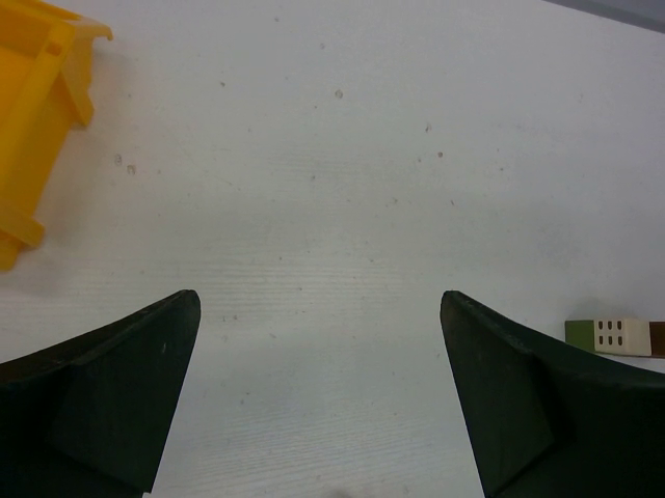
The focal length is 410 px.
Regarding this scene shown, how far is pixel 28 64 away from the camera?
0.906 ft

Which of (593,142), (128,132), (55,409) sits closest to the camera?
(55,409)

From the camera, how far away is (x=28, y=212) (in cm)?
25.3

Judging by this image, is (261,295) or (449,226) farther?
(449,226)

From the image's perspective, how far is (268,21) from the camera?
34.7cm

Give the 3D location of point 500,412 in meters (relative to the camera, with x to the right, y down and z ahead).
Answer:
(0.039, 0.039, 0.098)

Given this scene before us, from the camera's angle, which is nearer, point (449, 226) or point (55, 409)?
point (55, 409)

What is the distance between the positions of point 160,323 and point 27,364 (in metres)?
0.036

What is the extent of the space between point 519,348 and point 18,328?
0.287 m

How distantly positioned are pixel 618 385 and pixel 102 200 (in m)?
0.304

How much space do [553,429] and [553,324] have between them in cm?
36.1

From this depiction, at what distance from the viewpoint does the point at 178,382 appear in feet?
0.420

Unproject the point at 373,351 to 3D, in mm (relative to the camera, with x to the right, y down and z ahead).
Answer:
(27, 79, 324)

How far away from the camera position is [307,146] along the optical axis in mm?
337

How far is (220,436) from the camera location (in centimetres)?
27.4

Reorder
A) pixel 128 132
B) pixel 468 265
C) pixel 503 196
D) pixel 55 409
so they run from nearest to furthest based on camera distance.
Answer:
pixel 55 409 < pixel 128 132 < pixel 468 265 < pixel 503 196

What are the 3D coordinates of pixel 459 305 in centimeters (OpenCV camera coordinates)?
(3.8, 1.7, 12.7)

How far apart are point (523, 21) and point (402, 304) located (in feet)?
1.189

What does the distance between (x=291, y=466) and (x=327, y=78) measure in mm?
315

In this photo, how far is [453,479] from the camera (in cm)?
32.7

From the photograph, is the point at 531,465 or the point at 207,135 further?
the point at 207,135

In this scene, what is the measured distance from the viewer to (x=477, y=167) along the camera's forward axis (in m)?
0.394

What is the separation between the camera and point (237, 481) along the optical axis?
0.273m
